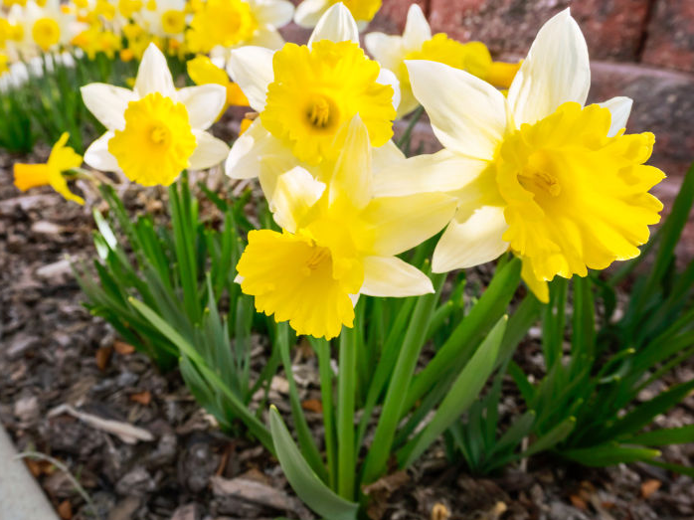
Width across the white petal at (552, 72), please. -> 2.5 centimetres
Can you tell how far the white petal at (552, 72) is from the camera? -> 24.9 centimetres
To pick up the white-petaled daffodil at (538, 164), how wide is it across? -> 9.4 centimetres
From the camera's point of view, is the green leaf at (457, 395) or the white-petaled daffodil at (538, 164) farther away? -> the green leaf
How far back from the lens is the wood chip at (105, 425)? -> 48.6 centimetres
